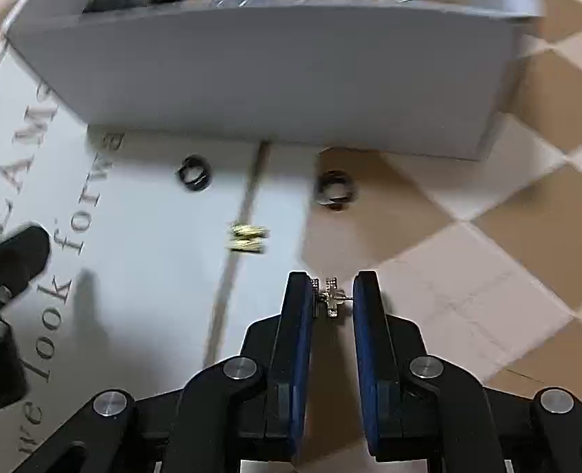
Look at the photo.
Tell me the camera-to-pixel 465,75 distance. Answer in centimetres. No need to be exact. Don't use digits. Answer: Ten centimetres.
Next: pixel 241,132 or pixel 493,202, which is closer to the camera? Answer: Pixel 493,202.
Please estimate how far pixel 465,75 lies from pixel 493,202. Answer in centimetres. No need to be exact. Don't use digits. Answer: Five centimetres.
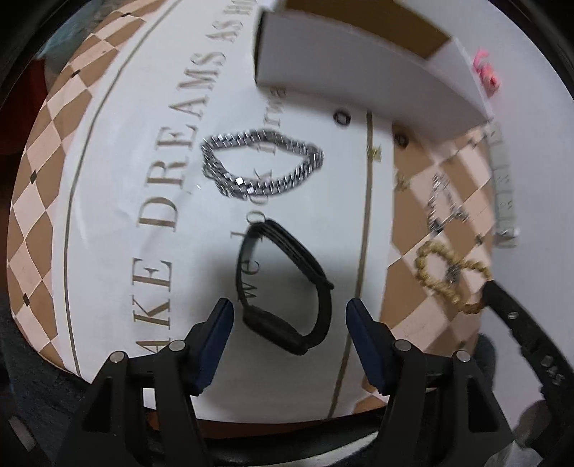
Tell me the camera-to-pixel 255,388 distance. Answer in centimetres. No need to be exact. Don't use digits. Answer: Thirteen centimetres.
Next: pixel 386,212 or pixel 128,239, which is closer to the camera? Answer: Pixel 128,239.
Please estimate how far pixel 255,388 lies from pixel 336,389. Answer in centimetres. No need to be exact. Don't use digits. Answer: Six centimetres.
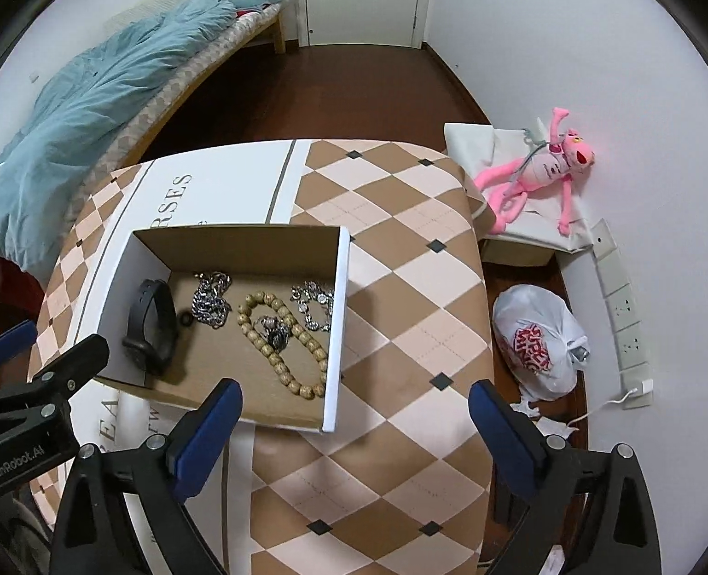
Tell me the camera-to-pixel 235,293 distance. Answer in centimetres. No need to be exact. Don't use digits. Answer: Twenty-three centimetres.
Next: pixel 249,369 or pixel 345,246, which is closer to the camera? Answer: Pixel 345,246.
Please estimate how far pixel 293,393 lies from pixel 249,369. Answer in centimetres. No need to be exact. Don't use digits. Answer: Four centimetres.
